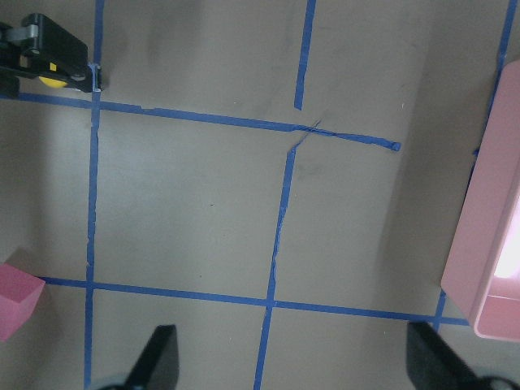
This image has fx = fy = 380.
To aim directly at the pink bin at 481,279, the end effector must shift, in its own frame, down.
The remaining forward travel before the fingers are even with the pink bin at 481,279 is 25.2 cm.
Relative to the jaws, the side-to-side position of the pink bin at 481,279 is 22.8 cm to the right.
